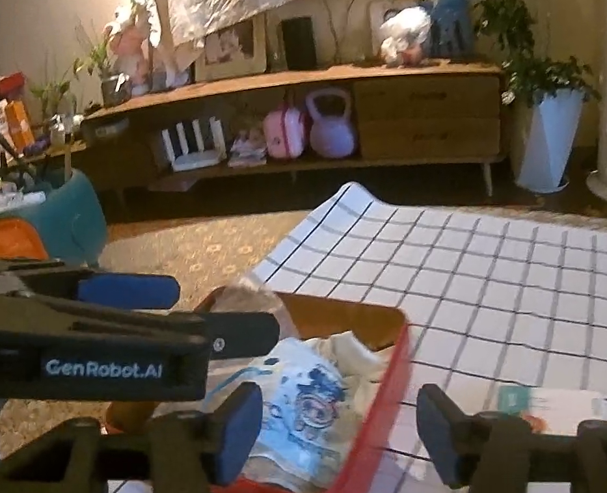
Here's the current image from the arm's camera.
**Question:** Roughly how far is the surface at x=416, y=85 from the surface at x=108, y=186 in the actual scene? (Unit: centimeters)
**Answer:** around 137.3 cm

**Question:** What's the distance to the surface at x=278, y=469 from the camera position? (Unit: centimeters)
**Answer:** around 26.4 cm

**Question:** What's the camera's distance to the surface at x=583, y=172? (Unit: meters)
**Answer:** around 1.709 m

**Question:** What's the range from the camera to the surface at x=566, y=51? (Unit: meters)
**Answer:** around 1.500 m

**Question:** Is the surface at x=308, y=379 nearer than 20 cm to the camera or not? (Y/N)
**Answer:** N

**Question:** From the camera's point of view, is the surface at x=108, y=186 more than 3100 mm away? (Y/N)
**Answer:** N

